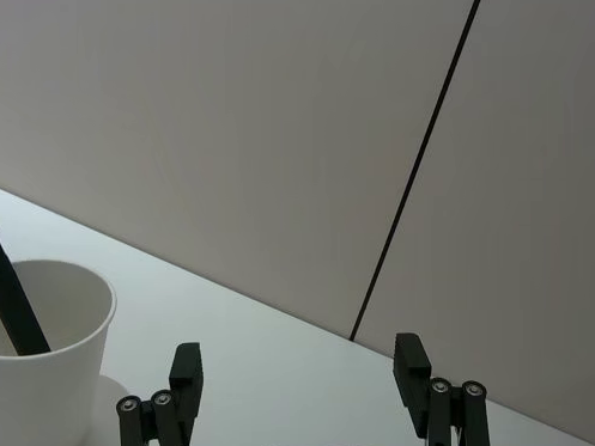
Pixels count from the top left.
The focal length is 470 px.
### What distance separates point (443,103) from the camera?
(a) 788 millimeters (b) 422 millimeters (c) 226 millimeters (d) 121 millimeters
b

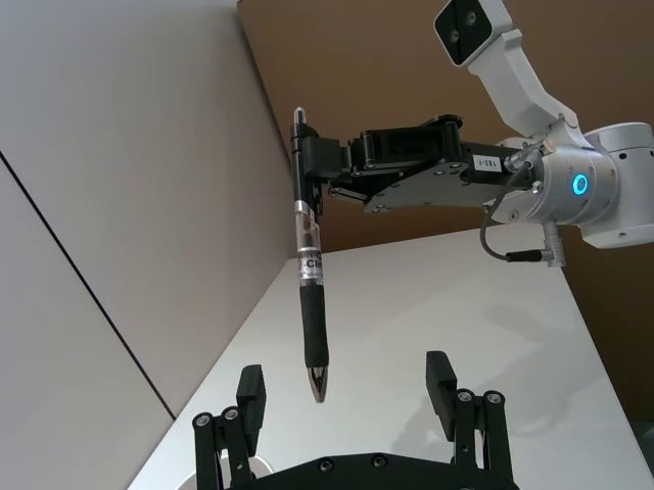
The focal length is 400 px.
### What distance separates point (104,282) from the camera?
(a) 496 millimeters (b) 1538 millimeters (c) 874 millimeters (d) 282 millimeters
a

